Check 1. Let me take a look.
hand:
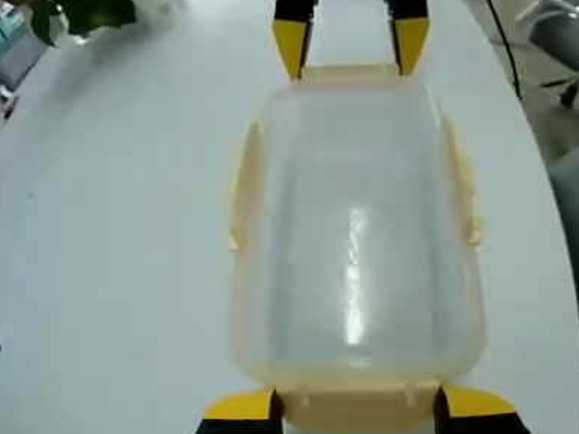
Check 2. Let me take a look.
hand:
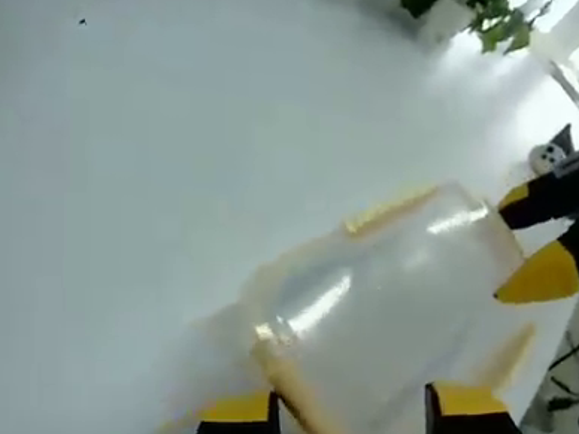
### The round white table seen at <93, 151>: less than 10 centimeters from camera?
Nope

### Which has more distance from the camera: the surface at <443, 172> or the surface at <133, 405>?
The surface at <443, 172>

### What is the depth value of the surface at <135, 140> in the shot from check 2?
Around 21.6 centimeters

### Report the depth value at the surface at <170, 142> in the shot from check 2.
Around 22.4 centimeters

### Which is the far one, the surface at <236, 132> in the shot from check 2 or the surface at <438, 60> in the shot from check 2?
The surface at <438, 60> in the shot from check 2

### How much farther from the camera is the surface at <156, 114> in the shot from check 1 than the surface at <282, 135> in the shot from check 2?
6.4 centimeters

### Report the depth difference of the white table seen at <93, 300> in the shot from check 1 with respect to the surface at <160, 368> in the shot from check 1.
Around 3.8 centimeters

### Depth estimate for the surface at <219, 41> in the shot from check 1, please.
Around 37.2 centimeters

